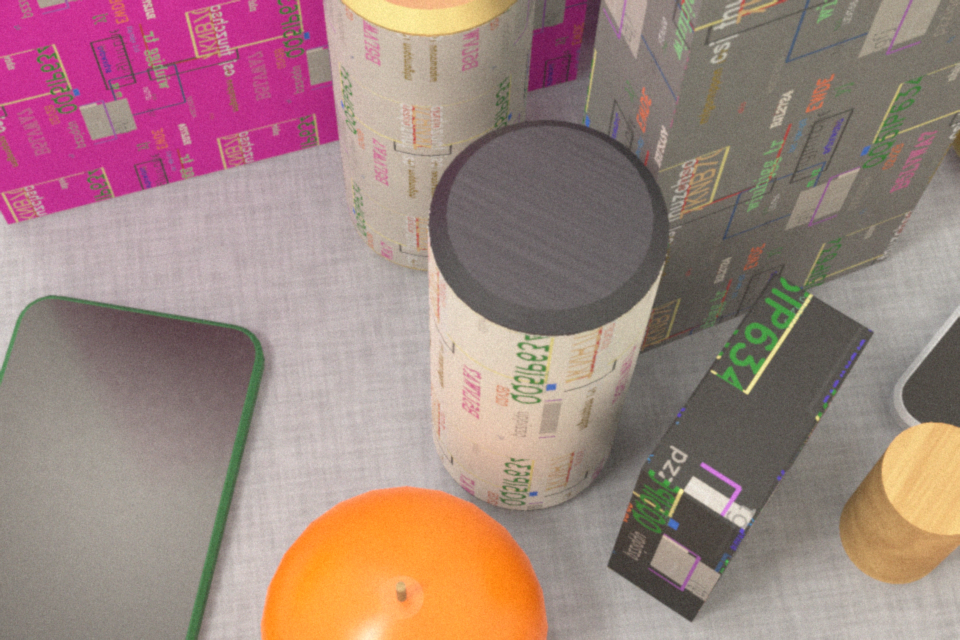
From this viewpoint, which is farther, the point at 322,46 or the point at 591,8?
the point at 591,8

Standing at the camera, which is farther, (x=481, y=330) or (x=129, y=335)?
(x=129, y=335)

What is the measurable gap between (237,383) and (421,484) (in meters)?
0.061

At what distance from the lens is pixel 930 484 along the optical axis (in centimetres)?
41.4

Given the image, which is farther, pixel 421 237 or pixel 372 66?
pixel 421 237

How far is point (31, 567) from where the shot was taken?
1.449 ft

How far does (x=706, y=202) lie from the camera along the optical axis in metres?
0.397

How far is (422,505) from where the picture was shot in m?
0.399

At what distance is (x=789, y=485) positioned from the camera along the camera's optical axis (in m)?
0.465

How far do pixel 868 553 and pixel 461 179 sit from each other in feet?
0.567

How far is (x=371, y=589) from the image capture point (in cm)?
38.1

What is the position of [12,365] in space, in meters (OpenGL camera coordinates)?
(-0.136, -0.013, -0.466)

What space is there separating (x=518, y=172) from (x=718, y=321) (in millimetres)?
148

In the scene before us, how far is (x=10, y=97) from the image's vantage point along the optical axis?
1.427ft

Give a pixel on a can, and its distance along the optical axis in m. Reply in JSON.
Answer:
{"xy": [538, 306], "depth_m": 0.339}

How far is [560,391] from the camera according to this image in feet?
1.218

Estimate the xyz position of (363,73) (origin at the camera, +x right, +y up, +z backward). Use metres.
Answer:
(-0.029, 0.061, -0.395)
